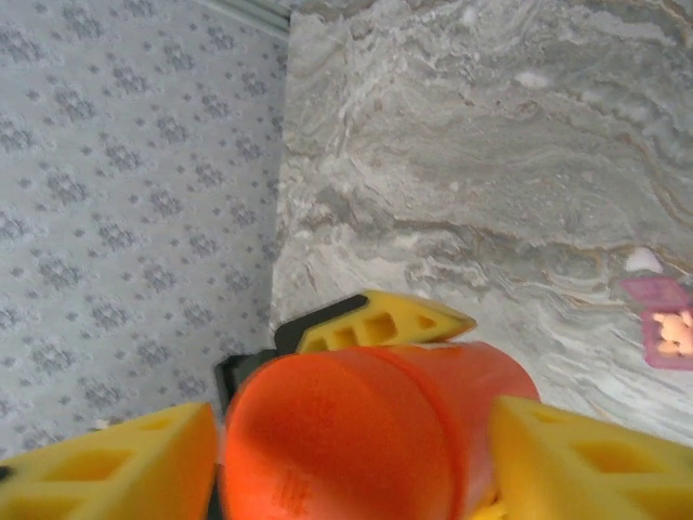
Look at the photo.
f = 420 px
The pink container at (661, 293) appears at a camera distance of 268 mm.
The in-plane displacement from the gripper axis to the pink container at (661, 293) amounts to 200 mm to the right and 61 mm down.
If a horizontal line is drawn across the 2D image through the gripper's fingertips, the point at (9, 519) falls below it.
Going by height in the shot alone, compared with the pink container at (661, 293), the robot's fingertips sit lower.
